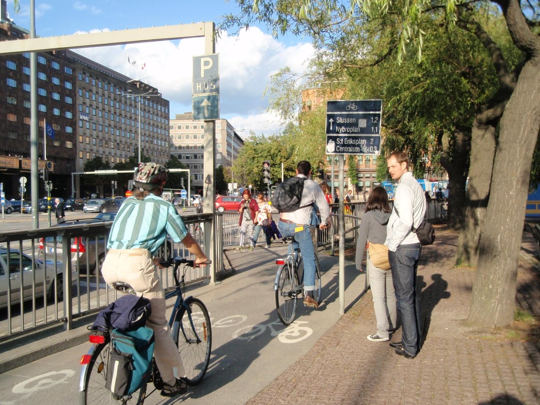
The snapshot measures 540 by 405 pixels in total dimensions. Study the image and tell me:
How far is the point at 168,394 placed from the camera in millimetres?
3615

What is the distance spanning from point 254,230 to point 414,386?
11690 mm

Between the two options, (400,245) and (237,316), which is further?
(237,316)

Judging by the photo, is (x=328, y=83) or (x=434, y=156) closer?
(x=328, y=83)

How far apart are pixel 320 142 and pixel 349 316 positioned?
14463 mm

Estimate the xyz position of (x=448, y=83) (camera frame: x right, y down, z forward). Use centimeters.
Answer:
(448, -300, 1195)

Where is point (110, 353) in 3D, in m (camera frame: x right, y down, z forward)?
(-1.01, 0.96, 3.02)

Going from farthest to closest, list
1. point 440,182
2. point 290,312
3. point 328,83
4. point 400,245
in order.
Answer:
1. point 440,182
2. point 328,83
3. point 290,312
4. point 400,245

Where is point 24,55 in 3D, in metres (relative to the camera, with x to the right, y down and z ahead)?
(-36.10, -21.60, 69.75)

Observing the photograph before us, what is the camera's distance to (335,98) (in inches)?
631

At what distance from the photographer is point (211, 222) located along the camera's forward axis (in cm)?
837

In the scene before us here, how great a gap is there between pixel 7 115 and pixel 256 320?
7439 centimetres

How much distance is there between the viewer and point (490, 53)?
337 inches

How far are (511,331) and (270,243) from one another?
10827 millimetres

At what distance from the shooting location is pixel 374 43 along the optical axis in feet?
40.2

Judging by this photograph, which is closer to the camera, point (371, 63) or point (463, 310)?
point (463, 310)

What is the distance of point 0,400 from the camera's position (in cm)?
387

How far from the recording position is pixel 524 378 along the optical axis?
4125 millimetres

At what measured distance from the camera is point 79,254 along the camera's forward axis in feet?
18.4

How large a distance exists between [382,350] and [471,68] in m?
9.26

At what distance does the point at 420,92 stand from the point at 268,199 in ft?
85.7

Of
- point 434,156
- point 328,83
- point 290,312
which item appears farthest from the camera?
point 434,156

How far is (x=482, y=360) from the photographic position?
181 inches
